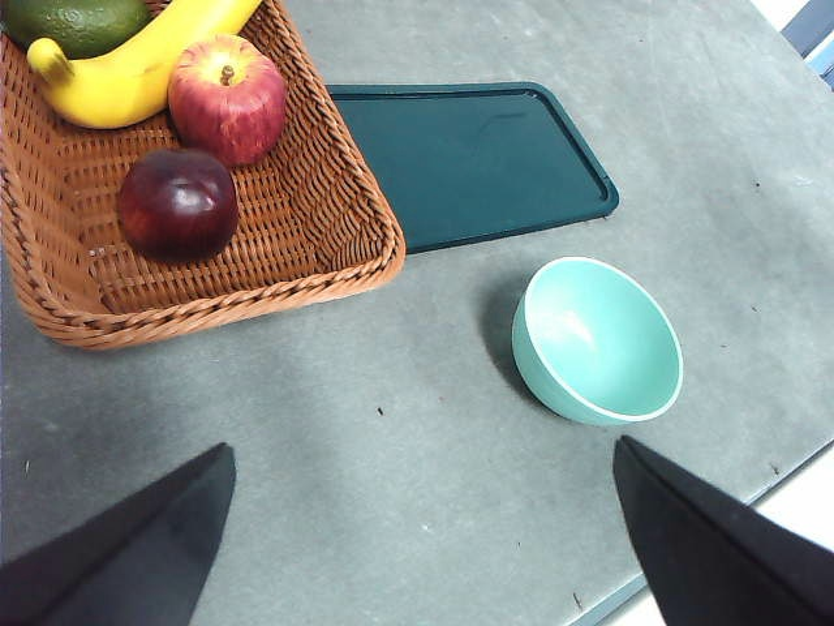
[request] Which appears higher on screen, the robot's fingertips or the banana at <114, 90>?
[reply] the banana at <114, 90>
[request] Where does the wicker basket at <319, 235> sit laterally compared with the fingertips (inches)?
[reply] 2.8 to the left
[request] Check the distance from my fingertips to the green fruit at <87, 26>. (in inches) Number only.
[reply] 14.7
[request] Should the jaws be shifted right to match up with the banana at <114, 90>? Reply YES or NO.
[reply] NO
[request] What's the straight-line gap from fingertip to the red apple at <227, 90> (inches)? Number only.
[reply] 11.7
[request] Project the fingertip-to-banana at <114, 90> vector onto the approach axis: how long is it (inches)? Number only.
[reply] 10.1
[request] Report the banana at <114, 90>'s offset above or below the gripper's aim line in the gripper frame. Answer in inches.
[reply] 2.8 up
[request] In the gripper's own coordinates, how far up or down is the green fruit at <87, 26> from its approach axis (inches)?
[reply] 4.3 up
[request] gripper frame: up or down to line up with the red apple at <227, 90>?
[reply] up
